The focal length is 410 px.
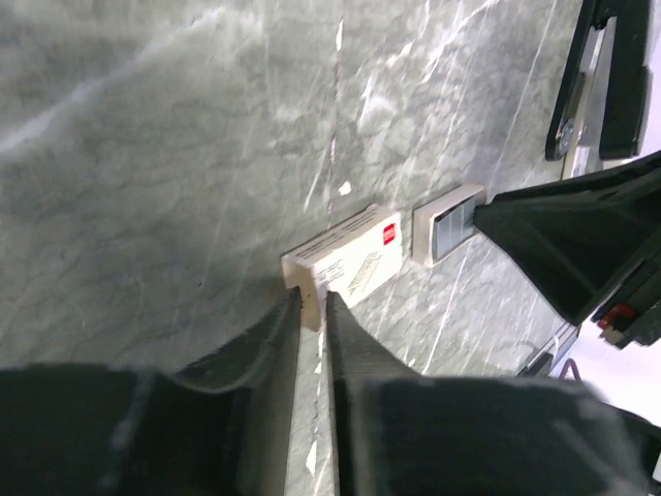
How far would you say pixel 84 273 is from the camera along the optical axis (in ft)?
0.344

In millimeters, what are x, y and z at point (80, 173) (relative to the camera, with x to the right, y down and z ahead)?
(-61, -19, 98)

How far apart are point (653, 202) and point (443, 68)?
0.106 metres

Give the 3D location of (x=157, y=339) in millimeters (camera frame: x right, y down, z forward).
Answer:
(-54, 28, 126)

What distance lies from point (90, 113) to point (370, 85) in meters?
0.104

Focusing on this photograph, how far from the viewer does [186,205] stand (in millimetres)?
120

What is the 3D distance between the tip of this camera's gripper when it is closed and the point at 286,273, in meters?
0.014

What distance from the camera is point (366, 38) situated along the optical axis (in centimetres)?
15.3

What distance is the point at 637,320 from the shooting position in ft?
0.576

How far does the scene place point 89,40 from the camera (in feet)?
0.300

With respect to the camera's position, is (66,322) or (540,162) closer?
(66,322)

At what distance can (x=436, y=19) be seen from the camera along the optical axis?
180mm

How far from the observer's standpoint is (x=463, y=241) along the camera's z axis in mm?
235

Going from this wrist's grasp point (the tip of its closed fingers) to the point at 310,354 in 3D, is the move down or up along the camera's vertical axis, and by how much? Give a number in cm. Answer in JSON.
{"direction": "down", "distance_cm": 2.9}

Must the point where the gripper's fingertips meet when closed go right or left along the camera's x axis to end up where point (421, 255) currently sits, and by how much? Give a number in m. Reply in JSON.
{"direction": "right", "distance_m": 0.056}

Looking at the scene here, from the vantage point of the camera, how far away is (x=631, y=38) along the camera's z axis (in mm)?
285

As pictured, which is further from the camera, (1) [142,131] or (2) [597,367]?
(2) [597,367]

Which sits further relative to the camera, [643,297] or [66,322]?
[643,297]

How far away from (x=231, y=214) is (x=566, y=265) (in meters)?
0.163

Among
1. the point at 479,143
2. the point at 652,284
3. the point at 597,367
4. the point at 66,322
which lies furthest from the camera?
the point at 597,367

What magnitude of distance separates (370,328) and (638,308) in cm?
12.3

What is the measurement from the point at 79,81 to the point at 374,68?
0.107 metres

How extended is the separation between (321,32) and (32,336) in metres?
0.125

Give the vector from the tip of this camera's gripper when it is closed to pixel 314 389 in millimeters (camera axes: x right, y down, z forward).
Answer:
(-1, 48, 43)

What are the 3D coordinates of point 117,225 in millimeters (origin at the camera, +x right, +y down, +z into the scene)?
(-57, -7, 108)

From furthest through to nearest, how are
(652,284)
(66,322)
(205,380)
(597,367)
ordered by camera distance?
1. (597,367)
2. (652,284)
3. (66,322)
4. (205,380)

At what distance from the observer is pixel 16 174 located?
8.9 centimetres
